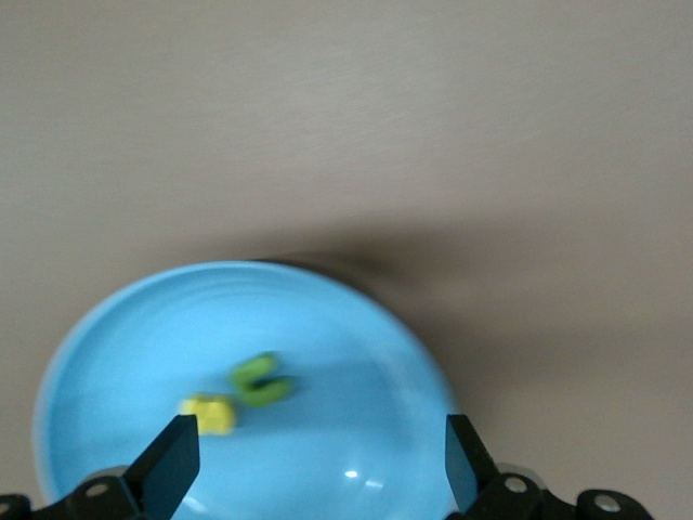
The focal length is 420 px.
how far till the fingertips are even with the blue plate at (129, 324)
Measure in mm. about 30 mm
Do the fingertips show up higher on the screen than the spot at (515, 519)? yes
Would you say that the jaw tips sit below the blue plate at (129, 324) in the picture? yes
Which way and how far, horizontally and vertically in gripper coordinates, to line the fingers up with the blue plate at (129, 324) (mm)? 91 mm left and 32 mm up
